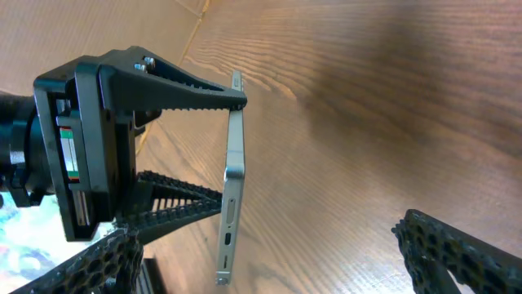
<question>From the tips of the fingers, how far is it to the phone?</question>
<answer>1.4 inches away.</answer>
